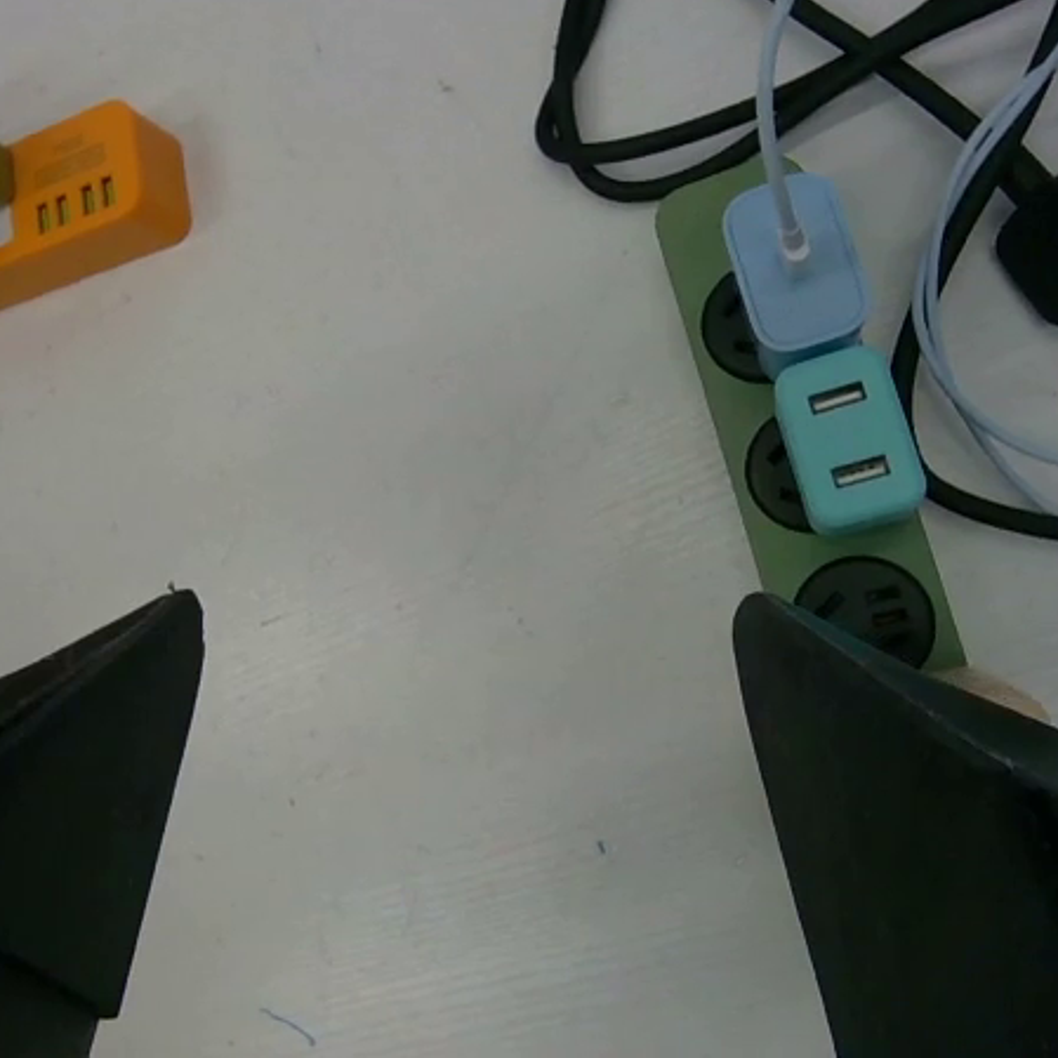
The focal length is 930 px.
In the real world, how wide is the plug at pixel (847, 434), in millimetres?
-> 26 mm
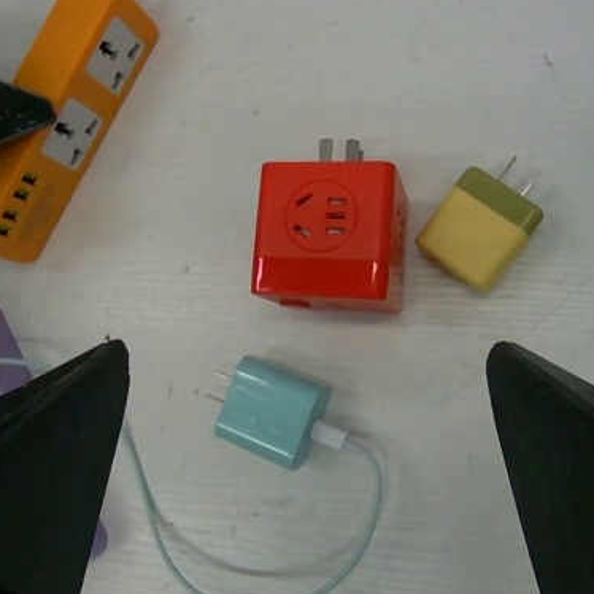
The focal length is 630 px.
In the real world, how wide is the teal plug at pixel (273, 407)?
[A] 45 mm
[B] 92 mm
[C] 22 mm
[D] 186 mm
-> A
